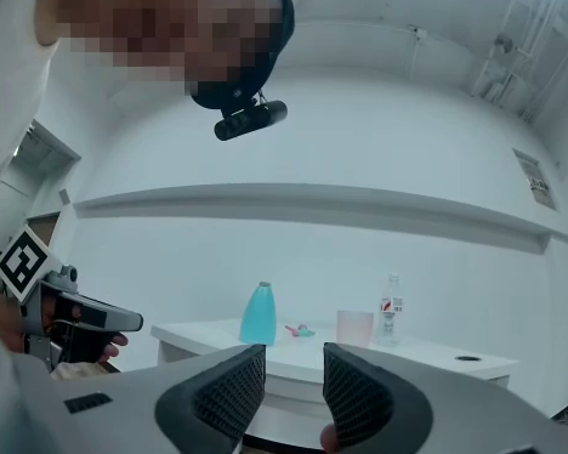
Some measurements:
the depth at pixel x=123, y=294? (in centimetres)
112

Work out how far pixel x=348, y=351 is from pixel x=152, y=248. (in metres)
1.55

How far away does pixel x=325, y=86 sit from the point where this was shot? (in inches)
56

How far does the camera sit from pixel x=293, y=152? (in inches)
44

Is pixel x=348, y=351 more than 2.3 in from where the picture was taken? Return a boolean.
True

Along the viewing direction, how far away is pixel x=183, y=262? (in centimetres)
112

